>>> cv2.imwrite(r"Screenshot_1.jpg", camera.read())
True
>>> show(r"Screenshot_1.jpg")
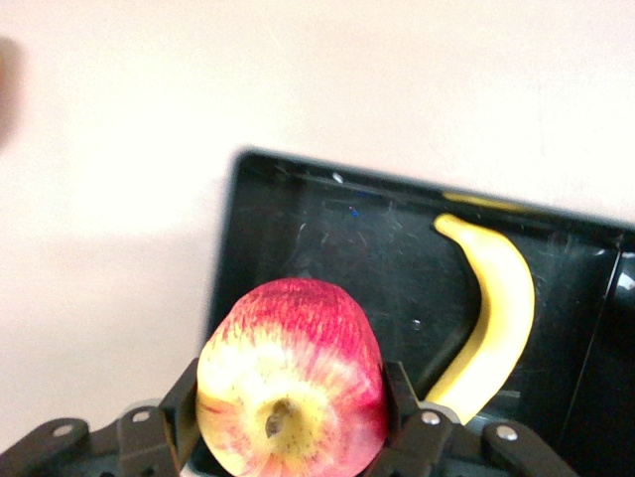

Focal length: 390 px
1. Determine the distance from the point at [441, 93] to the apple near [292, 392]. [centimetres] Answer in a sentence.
It comes to 29.1 cm.
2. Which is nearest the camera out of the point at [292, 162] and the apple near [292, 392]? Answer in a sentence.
The apple near [292, 392] is closer to the camera.
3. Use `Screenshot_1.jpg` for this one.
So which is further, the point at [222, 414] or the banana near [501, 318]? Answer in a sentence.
The banana near [501, 318] is further away.
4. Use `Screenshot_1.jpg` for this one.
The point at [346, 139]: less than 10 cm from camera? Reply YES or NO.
NO
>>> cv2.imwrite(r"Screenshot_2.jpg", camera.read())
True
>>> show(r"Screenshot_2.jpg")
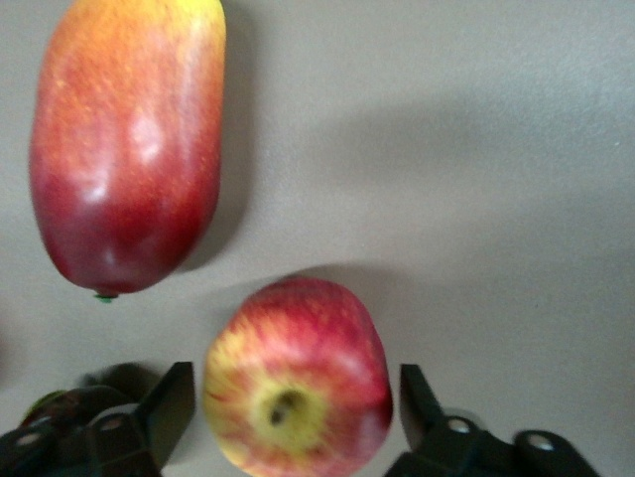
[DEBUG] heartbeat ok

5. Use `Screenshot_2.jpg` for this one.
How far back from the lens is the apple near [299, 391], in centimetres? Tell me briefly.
Somewhere near 12.3 cm.
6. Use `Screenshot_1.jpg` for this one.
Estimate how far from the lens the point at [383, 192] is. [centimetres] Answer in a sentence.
It's 33.7 cm away.
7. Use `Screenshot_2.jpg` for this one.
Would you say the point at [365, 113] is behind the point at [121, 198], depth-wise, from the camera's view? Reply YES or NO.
YES
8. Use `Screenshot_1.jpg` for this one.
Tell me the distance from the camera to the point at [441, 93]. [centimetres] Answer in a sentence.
Its depth is about 32.4 cm.
